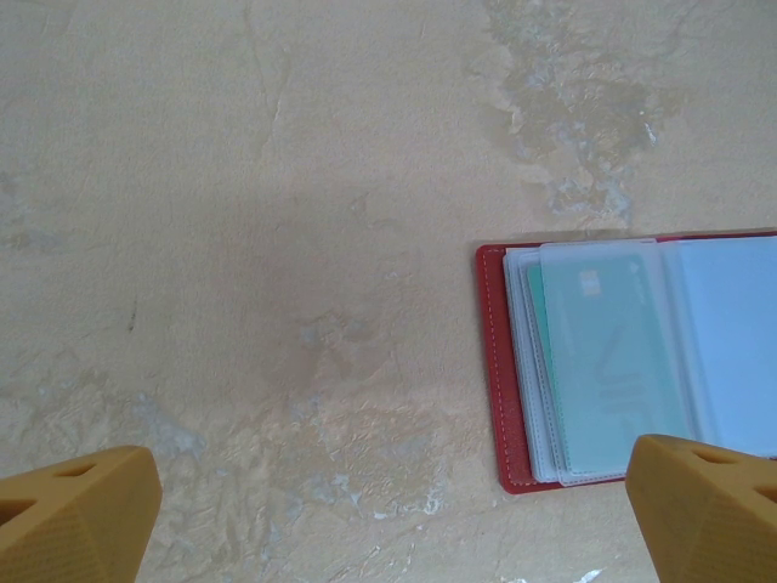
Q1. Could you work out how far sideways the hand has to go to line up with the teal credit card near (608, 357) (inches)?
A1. right: 3.7

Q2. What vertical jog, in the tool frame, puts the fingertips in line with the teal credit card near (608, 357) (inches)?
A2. down: 1.6

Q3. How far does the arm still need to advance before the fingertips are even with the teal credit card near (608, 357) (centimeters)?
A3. 9.7

